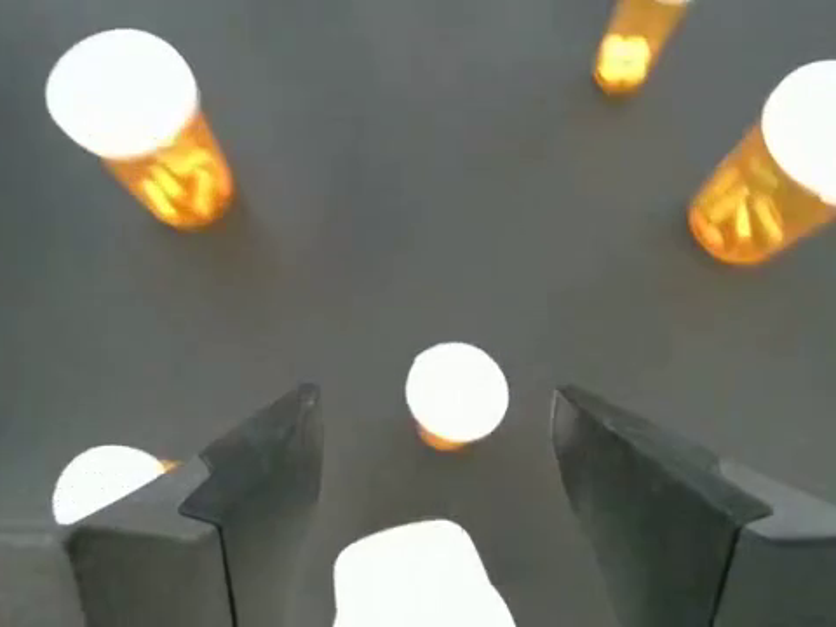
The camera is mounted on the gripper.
### Let me know whether the white cap at x=122, y=87 exceeds 64mm in width.
A. No
B. Yes
A

### How far away does the white cap at x=122, y=87 sit from the point where this was shot?
A. 188mm
B. 108mm
A

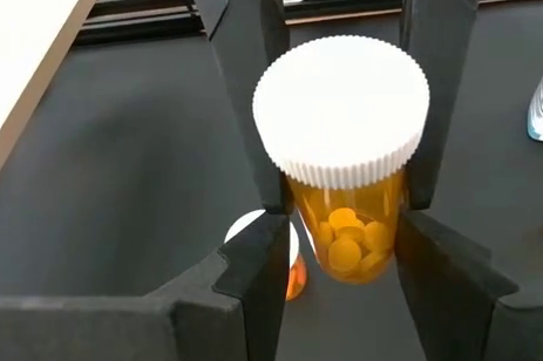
### How far away does the white cap at x=341, y=93 sit from the point where this was shot?
A. 29mm
B. 59mm
C. 14mm
D. 7mm
B

